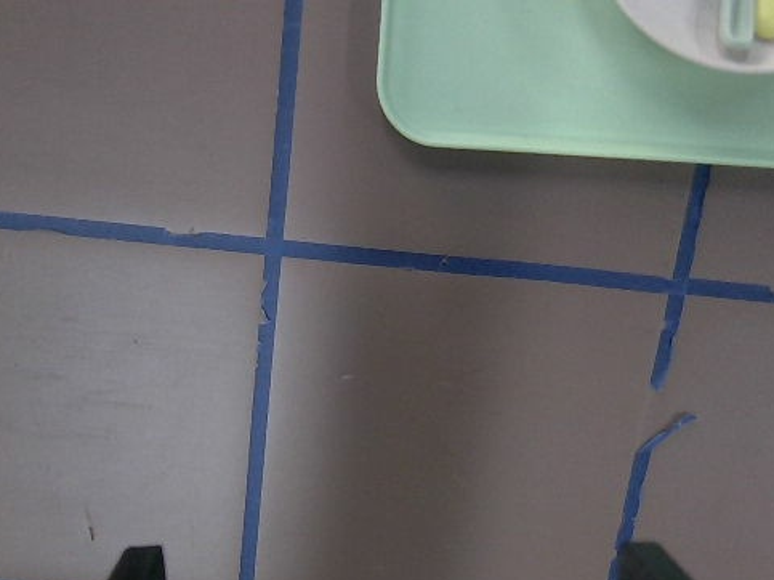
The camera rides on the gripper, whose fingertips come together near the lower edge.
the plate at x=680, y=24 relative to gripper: right 0.168 m, up 0.177 m and forward 0.291 m
